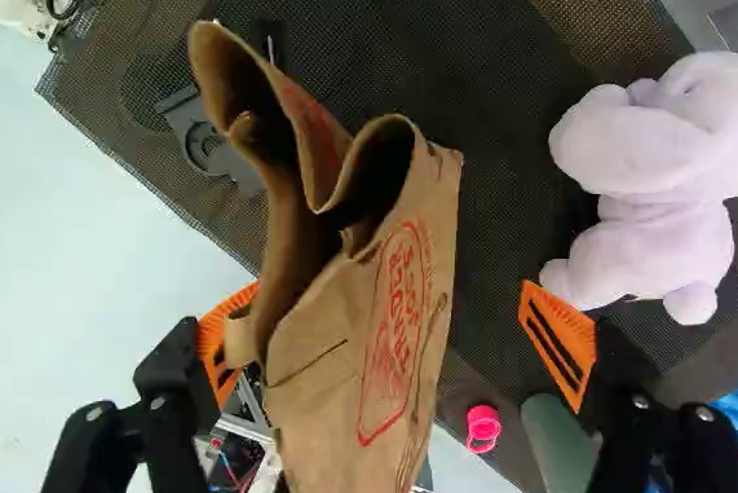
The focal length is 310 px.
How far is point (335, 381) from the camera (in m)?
0.15
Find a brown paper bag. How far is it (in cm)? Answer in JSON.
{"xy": [345, 325], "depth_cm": 15.4}
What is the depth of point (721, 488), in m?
0.08
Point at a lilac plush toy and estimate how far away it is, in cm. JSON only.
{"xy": [677, 144], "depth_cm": 24.6}
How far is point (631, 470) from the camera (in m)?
0.08
